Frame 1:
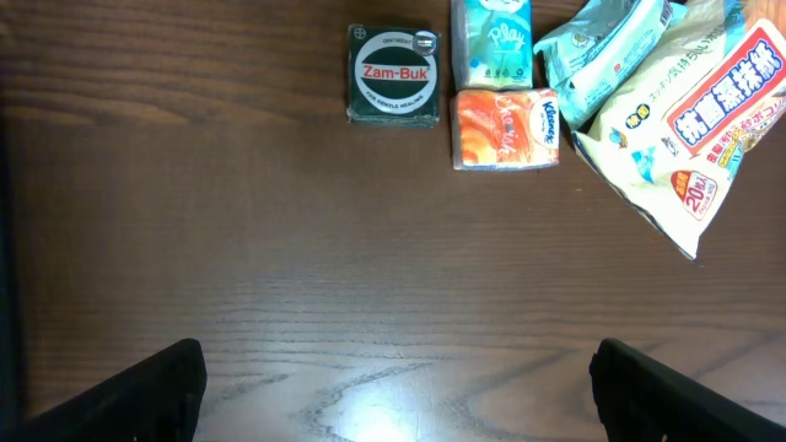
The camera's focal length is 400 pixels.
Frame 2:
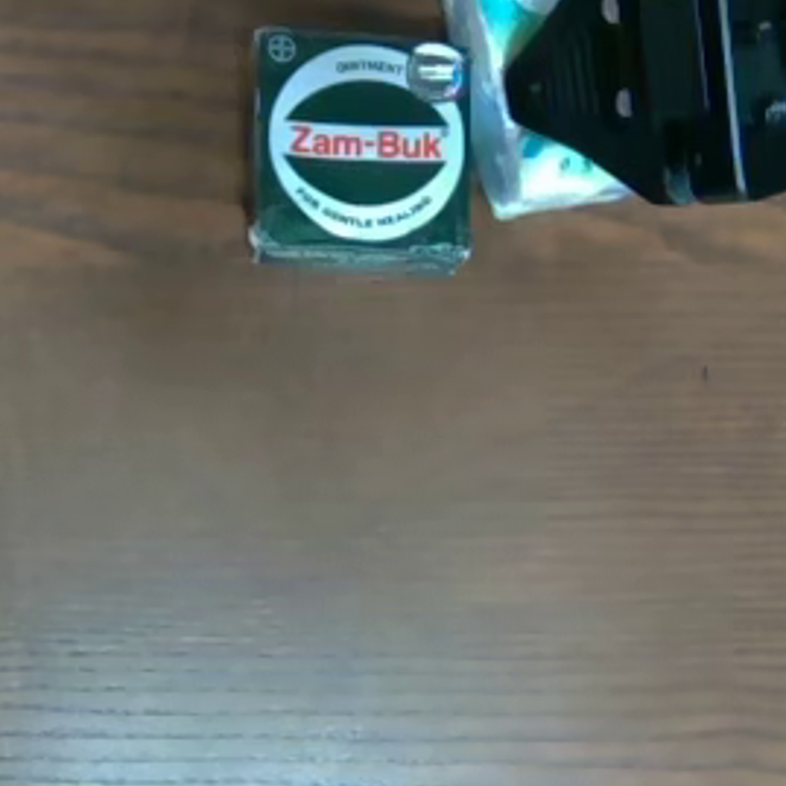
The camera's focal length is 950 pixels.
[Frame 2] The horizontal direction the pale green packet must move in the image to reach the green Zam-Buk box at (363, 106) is left.
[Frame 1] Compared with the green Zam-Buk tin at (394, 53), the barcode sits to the right in the photo.
